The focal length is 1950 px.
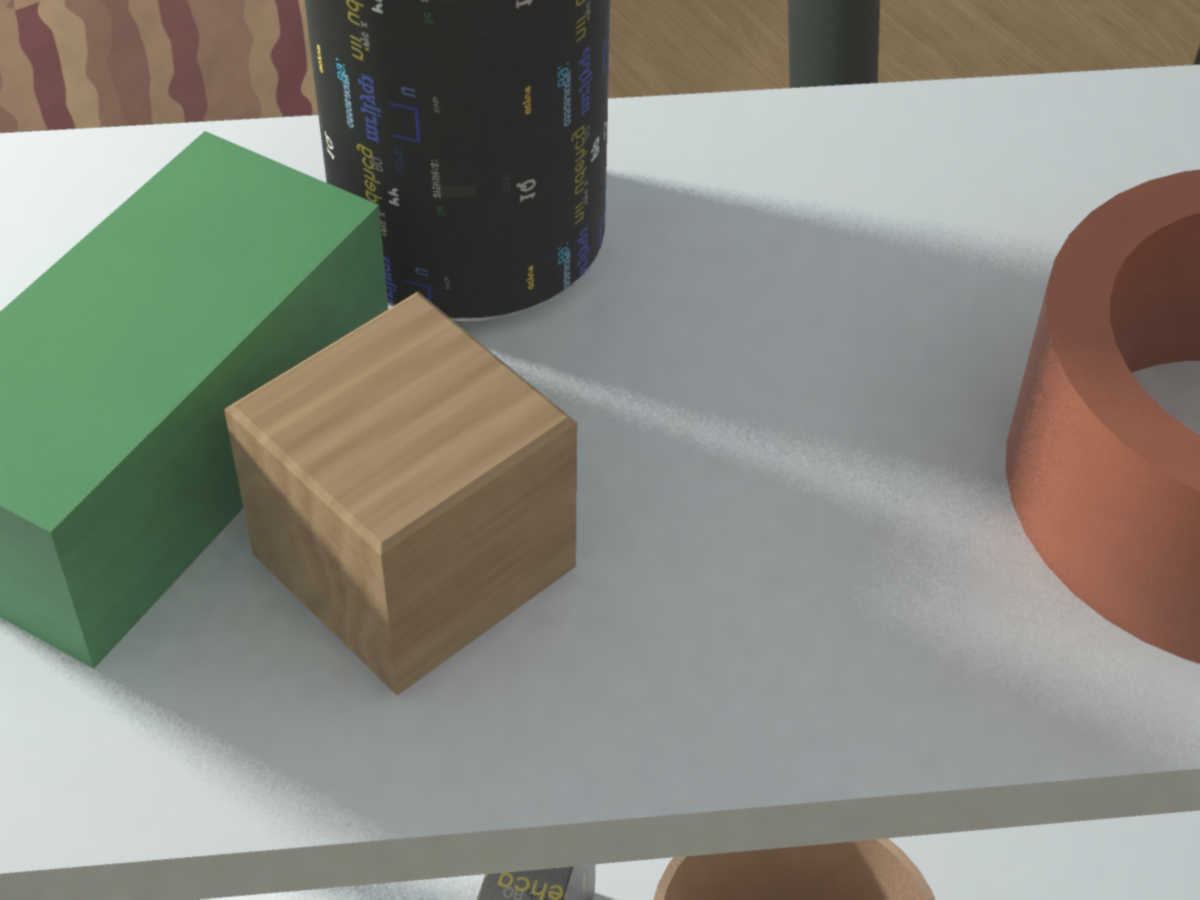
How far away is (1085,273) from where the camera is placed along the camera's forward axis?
0.403 m

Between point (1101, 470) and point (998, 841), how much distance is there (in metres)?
0.354

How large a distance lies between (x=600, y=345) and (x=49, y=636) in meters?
0.141

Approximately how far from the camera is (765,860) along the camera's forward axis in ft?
2.034

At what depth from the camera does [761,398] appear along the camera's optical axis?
0.444m

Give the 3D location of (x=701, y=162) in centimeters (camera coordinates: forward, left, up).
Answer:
(49.7, -2.6, 7.3)

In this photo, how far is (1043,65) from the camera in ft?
9.432

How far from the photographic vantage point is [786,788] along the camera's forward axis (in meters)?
0.377

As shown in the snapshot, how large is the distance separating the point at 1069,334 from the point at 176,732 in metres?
0.194

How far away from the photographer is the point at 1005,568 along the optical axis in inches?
16.26

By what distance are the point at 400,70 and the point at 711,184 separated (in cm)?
11.5

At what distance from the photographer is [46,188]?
48.7 cm

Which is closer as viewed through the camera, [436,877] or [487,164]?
[436,877]

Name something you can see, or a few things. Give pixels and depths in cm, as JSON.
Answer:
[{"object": "block", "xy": [160, 378], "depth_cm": 38.5}]

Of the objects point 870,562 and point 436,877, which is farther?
point 870,562

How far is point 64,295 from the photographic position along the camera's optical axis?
0.400 metres

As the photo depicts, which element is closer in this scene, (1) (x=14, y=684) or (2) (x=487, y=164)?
(1) (x=14, y=684)

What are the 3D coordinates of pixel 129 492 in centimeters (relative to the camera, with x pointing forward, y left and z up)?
(37.8, 9.1, -0.8)
